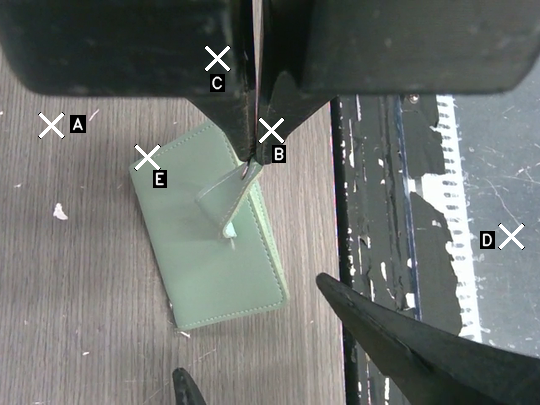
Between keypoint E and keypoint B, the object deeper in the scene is keypoint E.
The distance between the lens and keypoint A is 21.4 cm.
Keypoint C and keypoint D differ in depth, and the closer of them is keypoint C.
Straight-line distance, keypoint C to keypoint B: 7.4 cm.
